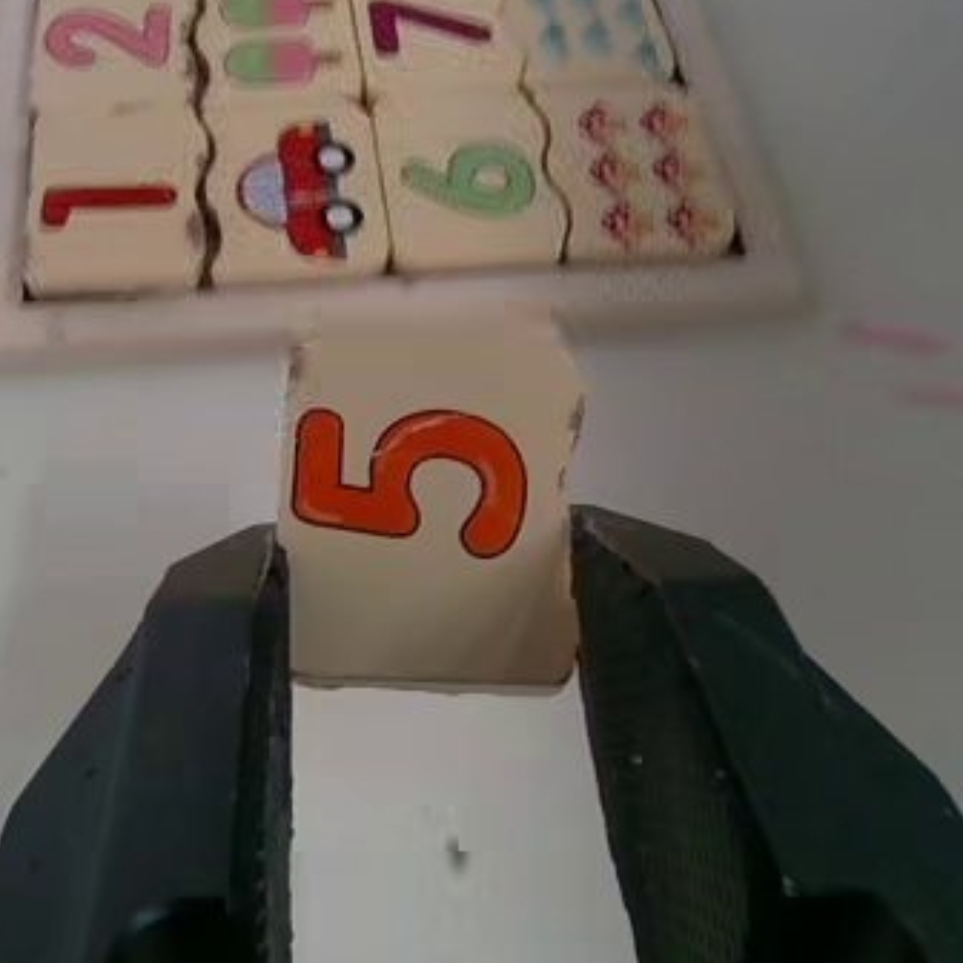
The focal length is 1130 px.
Would you mind estimating how wide the tile seen at (113, 179) is? Answer in cm. Answer in a sentence.
Answer: The tile seen at (113, 179) is roughly 2.6 cm across.
Compute the depth of the tile seen at (113, 179) in camera coordinates. Answer in cm. Answer in a sentence.
Answer: The z-distance from the camera to the tile seen at (113, 179) is 17.8 cm.
